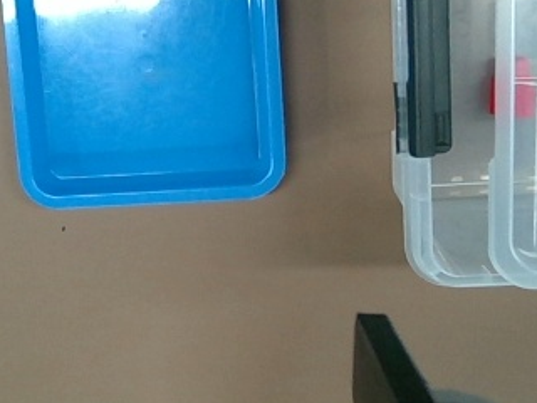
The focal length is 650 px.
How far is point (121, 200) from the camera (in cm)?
65.1
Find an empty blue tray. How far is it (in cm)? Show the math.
Location: (17, 32)
Edges: (5, 38), (279, 21)
Apparent size = √((279 − 5)² + (38 − 21)²) = 275 px
Actual size ≈ 26.9 cm
Distance from the camera = focal length × actual size ÷ apparent size = 650 × 26.9 ÷ 275 = 63.6 cm
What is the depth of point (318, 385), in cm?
68.9
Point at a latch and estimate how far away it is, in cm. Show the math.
Location: (427, 32)
Edges: (397, 34), (449, 32)
Apparent size = √((449 − 397)² + (34 − 32)²) = 52 px
Actual size ≈ 3.8 cm
Distance from the camera = focal length × actual size ÷ apparent size = 650 × 3.8 ÷ 52 = 47.5 cm
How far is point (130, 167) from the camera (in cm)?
67.1
